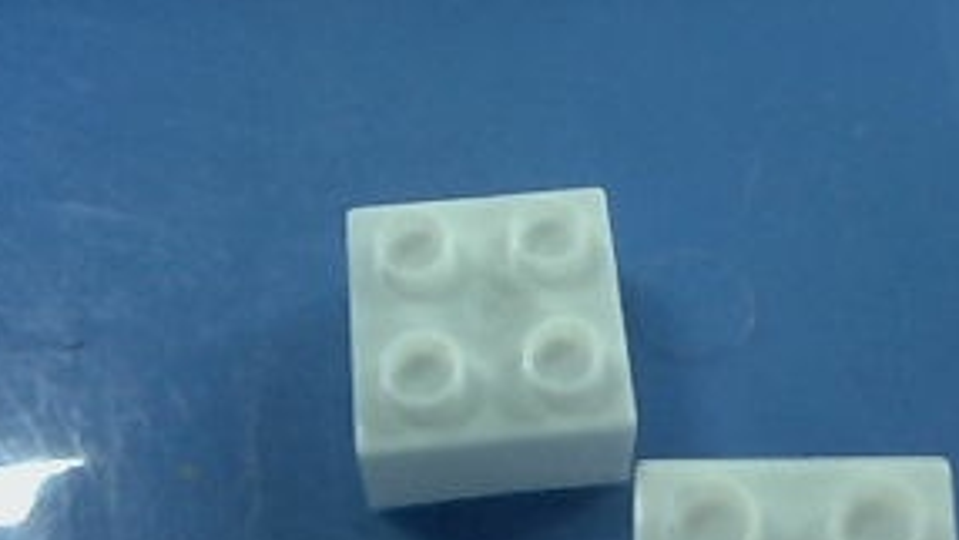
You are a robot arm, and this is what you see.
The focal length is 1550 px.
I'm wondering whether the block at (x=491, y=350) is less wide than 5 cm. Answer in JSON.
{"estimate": true}

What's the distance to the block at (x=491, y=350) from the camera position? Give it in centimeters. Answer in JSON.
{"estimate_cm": 18.0}

